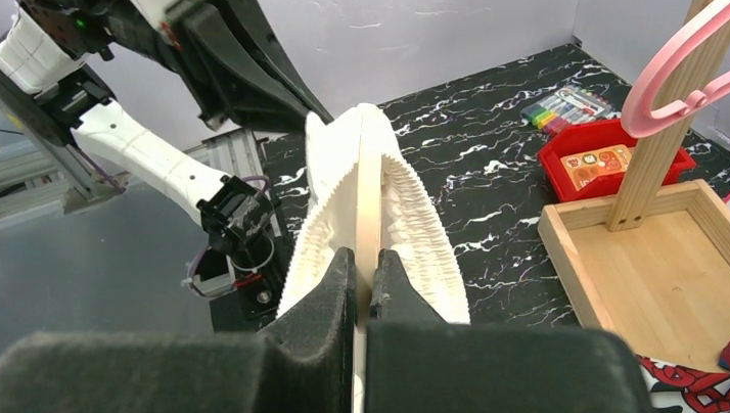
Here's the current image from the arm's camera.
sensor-to-surface at 267,316 distance: 24.3in
extra camera distance the surface at 90,216 compared to the surface at 252,2: 19.6in
the surface at 50,241 depth value: 30.5in
camera-to-surface at 45,101 distance: 21.7in
Euclidean the surface at 50,241–the surface at 252,2: 26.9in
nearest pick (the surface at 238,5, the surface at 47,305): the surface at 238,5
line length the surface at 47,305 to the surface at 267,316: 13.7in
